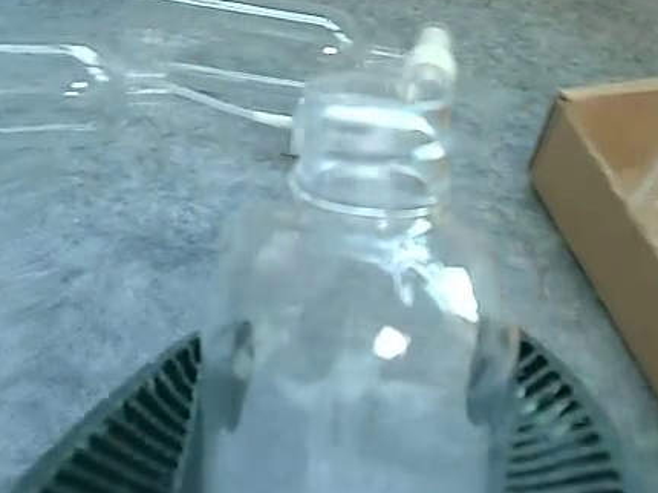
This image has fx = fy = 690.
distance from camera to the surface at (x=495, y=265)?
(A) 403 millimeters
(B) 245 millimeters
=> (B)
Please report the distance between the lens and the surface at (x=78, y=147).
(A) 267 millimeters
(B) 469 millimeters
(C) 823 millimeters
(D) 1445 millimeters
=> (A)
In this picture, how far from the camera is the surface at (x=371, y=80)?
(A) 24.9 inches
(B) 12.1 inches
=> (B)
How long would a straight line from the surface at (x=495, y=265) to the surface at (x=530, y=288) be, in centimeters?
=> 1.4 centimeters.
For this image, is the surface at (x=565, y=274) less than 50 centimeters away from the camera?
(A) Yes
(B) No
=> (A)
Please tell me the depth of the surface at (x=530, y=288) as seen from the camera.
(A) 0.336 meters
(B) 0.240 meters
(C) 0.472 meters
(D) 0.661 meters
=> (B)
